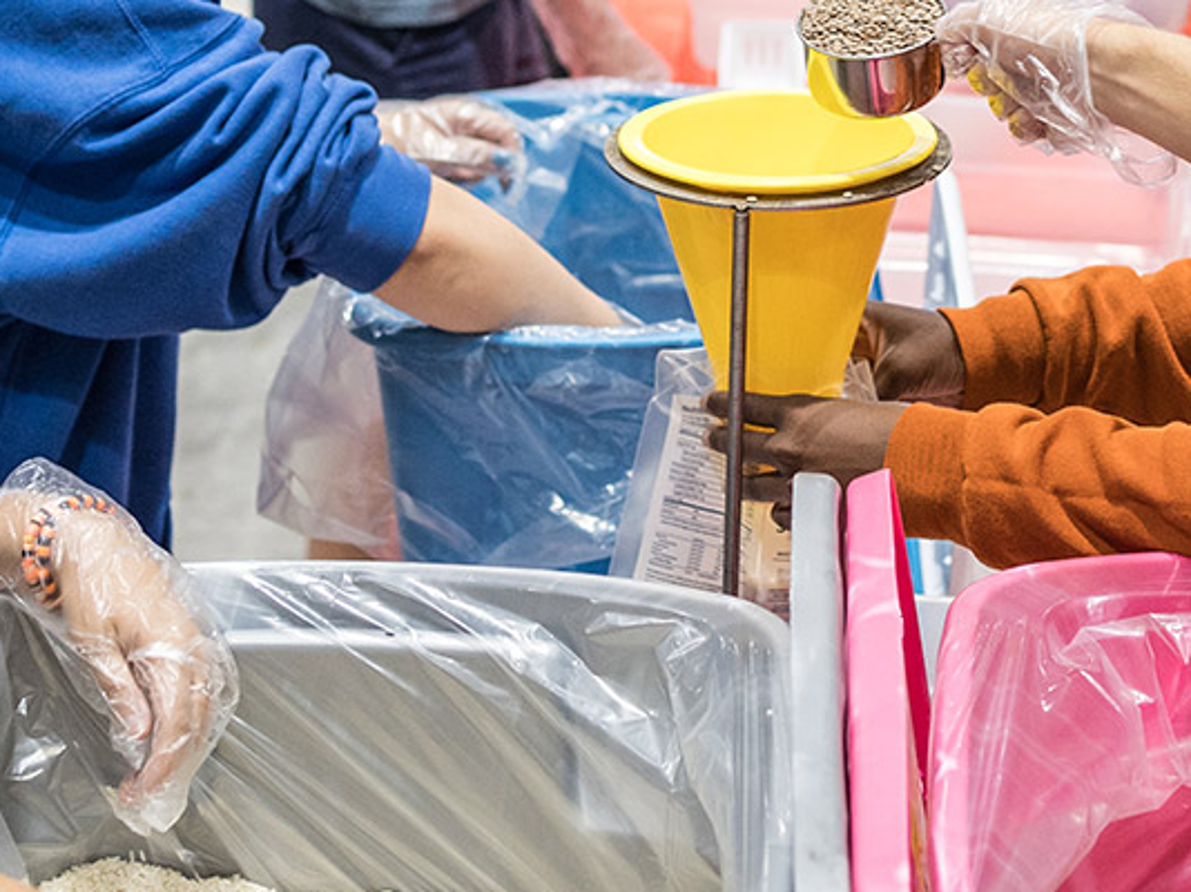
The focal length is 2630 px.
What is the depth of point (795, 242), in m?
1.602
